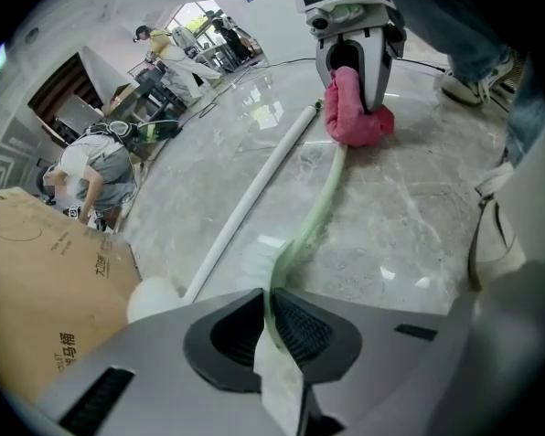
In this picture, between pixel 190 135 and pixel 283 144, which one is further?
pixel 190 135

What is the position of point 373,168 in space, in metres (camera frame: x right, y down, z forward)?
(0.128, -0.063, 0.148)

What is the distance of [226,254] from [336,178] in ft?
0.595

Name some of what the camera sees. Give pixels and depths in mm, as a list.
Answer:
- green toilet brush (315, 212): 150 mm

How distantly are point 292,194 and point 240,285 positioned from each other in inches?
5.48

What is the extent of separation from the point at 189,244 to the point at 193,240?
0.041ft

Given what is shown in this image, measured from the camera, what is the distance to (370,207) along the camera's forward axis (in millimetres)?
133

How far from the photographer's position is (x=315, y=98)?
0.268m

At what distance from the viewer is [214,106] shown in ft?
2.289

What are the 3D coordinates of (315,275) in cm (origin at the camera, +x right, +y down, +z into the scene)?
(4.5, 5.9, 13.2)

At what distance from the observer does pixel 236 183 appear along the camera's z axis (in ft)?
0.819

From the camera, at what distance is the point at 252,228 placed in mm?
190

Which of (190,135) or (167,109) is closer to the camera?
(190,135)

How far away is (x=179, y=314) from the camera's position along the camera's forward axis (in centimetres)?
5.4

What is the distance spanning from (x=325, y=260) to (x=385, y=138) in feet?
0.650

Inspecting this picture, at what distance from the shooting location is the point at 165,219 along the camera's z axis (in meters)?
0.340

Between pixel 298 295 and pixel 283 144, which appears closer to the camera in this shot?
pixel 298 295

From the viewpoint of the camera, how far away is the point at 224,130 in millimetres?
404
